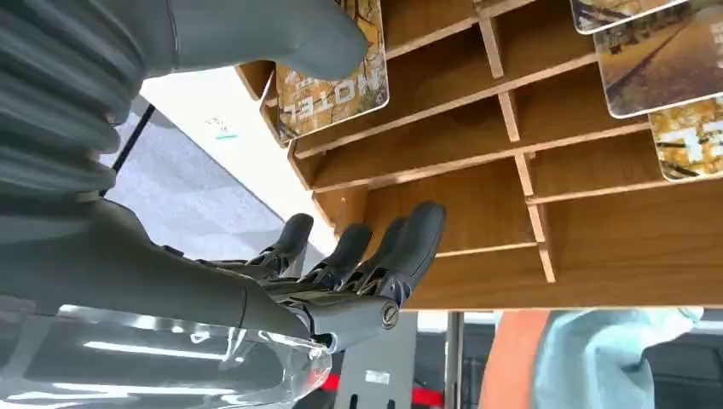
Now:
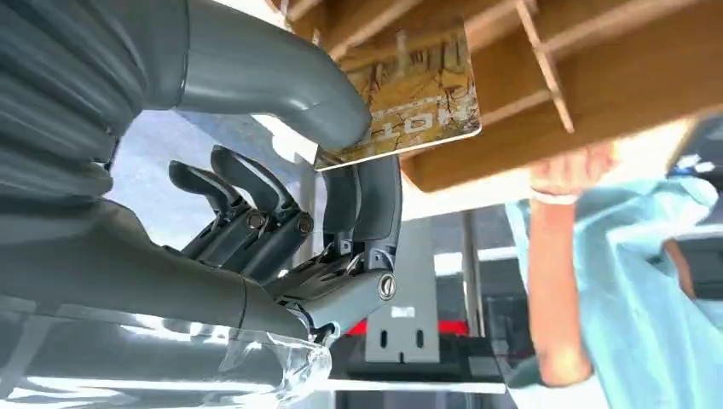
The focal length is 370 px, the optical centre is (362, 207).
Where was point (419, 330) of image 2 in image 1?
[391, 400]
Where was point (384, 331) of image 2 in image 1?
[355, 395]
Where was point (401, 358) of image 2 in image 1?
out of view
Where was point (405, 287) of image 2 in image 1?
[383, 351]
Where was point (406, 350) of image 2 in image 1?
out of view
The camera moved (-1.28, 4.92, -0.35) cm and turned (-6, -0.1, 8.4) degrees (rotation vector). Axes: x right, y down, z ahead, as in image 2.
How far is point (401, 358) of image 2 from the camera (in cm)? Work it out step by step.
In image 1: out of view, so can't triangulate
Depth ≈ 99.1 cm
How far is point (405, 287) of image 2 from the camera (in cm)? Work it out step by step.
In image 1: (383, 351)
Lens distortion: small
Corrected for the turn = (383, 351) rotated by (6, 0.1, -8.4) degrees = (400, 304)
Shift in y = 304 − 287 = 17 px
Pixels from centre = 304 − 207 = 97 px
Depth = (focal length × move down − pixels from centre × move ahead) / shift = (370 × 4.92 − 97 × (-0.35)) / 17 = (1820.4 − (-33.95)) / 17 = 1854.35 / 17 = 109.1 cm
